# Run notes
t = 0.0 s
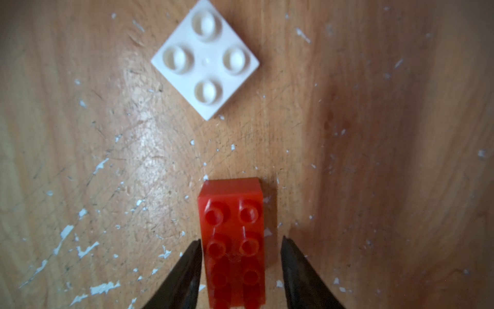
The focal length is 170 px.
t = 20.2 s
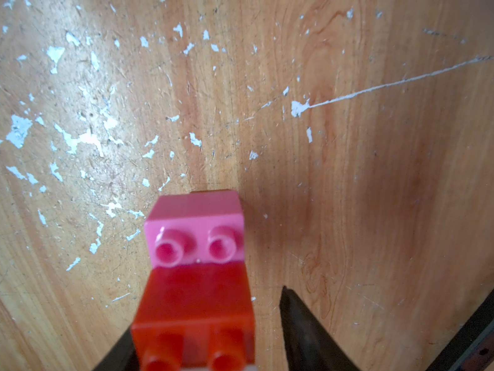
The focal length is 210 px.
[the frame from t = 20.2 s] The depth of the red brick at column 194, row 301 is 59 millimetres.
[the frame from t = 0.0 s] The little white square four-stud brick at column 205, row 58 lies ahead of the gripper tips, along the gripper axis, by 16 millimetres.
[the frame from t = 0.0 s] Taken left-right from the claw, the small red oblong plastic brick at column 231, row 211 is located 6 millimetres to the left.
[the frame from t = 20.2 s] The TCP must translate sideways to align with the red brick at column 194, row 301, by 9 millimetres to the left.
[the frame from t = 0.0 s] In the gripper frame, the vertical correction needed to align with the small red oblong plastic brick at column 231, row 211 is 26 millimetres up.
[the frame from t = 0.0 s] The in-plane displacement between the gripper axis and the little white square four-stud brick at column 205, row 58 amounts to 16 millimetres to the left and 88 millimetres up.
